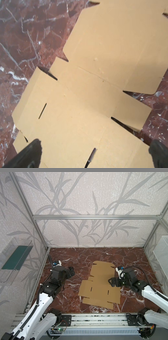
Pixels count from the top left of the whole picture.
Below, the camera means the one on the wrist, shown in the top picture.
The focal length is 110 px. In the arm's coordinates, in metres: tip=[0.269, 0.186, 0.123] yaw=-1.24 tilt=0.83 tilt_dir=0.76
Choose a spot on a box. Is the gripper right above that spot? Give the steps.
Box: pixel (102, 84)
Spot straight below the gripper: (120, 129)
Error right in the picture ≈ -0.033 m
Error up in the picture ≈ 0.078 m
Picture right, in the arm's axes = (cos(yaw), sin(yaw)) = (cos(-1.24), sin(-1.24)) = (0.325, -0.946)
Picture up, in the arm's axes = (-sin(yaw), cos(yaw)) = (0.946, 0.325)
Move = error right × picture right + error up × picture up = -0.033 × (0.325, -0.946) + 0.078 × (0.946, 0.325) = (0.063, 0.057) m
Target = tip + move = (0.269, 0.186) + (0.063, 0.057) = (0.332, 0.243) m
Distance to move = √(0.063² + 0.057²) = 0.085 m
Lined up (within 0.02 m)? 0.085 ≥ 0.02, so no
